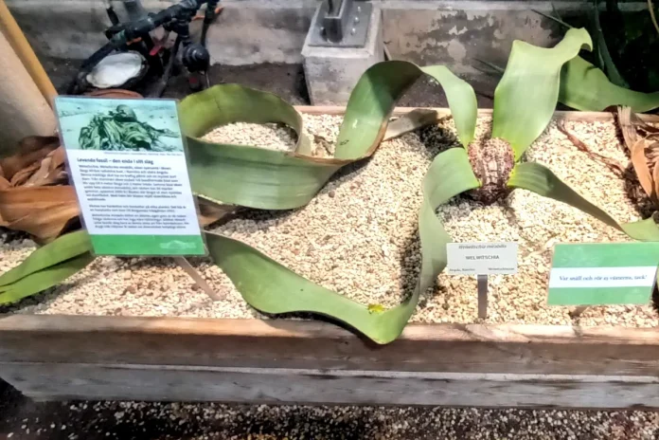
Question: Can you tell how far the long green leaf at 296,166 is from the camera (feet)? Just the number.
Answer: 6.1

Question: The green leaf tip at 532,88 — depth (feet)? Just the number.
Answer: 6.3

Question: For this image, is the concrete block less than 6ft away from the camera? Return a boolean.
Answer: False

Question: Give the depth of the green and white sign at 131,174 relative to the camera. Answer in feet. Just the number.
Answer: 5.1

